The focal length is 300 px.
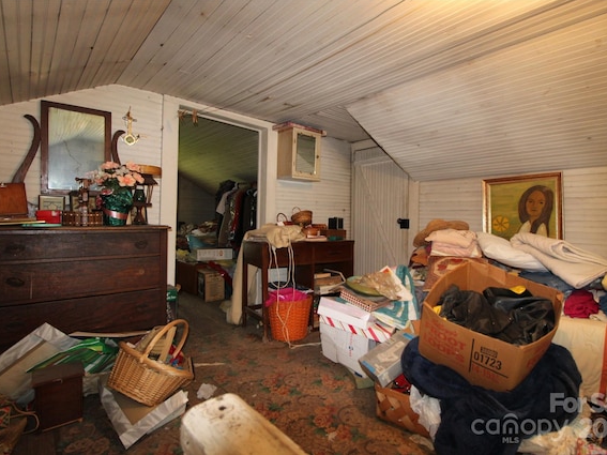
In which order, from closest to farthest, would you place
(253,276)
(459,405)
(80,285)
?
(459,405) < (80,285) < (253,276)

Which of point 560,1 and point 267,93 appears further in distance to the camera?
point 267,93

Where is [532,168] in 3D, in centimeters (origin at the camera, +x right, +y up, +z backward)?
(211, 54, -267)

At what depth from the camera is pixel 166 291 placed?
2340 millimetres

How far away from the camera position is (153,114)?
9.59ft

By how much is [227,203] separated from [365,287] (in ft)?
10.5

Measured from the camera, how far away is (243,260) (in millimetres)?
3089

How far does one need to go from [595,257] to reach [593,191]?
2.68 feet

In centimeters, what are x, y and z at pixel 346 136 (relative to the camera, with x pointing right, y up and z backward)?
(60, 126, -415)

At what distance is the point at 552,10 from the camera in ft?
5.10

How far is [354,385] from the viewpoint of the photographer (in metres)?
2.01

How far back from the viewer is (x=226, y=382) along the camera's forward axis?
2.05 metres

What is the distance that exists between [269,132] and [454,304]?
2900mm

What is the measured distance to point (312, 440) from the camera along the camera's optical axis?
151 cm

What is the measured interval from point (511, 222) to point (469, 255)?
0.82 meters

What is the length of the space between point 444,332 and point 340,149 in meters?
3.38

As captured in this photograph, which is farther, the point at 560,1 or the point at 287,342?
the point at 287,342

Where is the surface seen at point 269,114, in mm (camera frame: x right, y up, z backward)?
(-373, 1266, -3386)

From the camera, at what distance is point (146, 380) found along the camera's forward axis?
163cm

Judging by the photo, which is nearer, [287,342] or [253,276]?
[287,342]

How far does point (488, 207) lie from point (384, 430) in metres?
2.40

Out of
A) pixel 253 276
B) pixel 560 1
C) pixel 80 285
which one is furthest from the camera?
pixel 253 276

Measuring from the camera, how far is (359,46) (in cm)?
195
